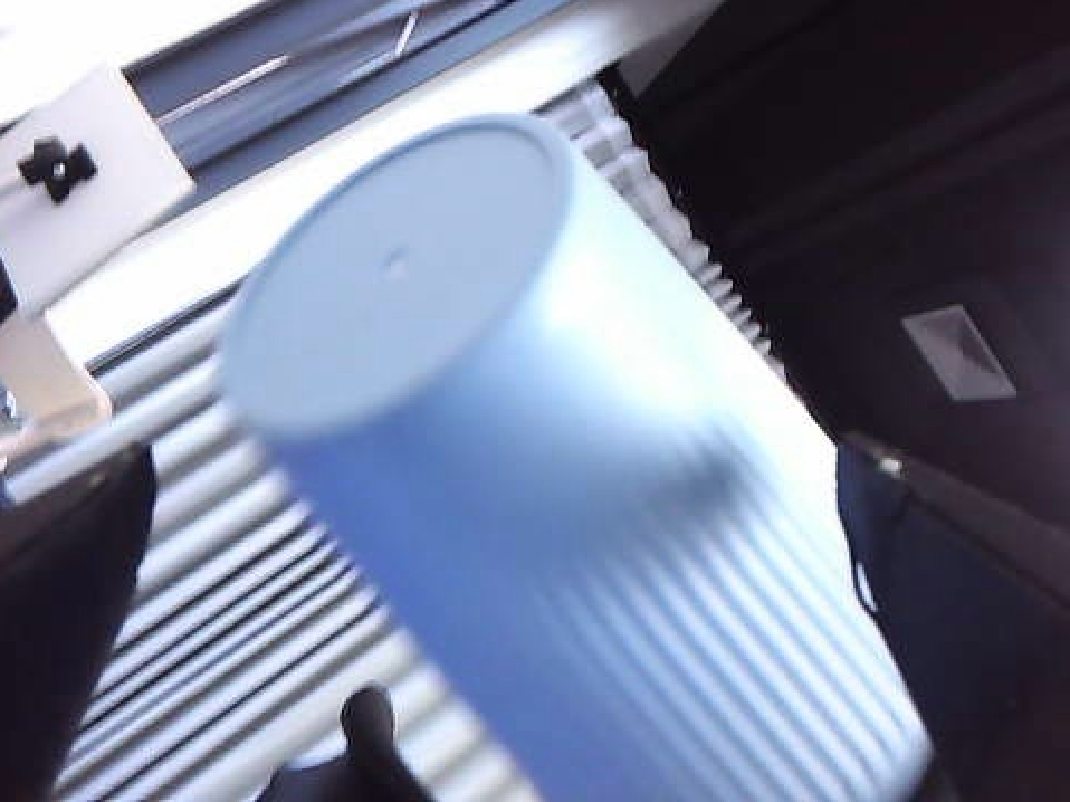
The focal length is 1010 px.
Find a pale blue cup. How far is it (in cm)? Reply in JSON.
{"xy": [526, 468], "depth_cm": 13.3}
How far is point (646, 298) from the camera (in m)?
0.14
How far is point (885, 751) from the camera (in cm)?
14.0
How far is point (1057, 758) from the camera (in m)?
0.09
